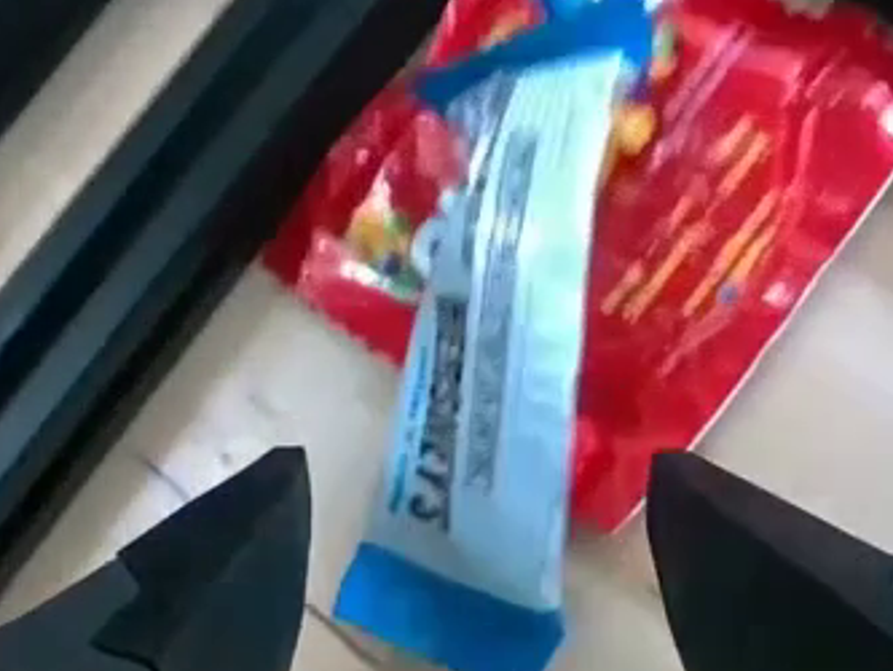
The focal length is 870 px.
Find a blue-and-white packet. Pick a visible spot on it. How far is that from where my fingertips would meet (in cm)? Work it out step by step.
Where the fingertips would meet: at (491, 495), depth ≈ 11.0 cm
Blue-and-white packet: at (449, 589), depth ≈ 11.6 cm
Ahead = object depth − fingertip depth = 11.6 − 11.0 = 0.6 cm
Right of the fingertips ≈ -0.5 cm
Down from the fingertips ≈ 1.4 cm
Straight-line distance = √(ahead² + right² + down²) = √(0.6² + (-0.5)² + 1.4²) = 1.6 cm
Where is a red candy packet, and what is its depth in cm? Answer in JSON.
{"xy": [770, 122], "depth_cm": 12.4}
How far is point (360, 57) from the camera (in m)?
0.13
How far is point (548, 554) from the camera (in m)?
0.11
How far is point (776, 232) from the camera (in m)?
0.12
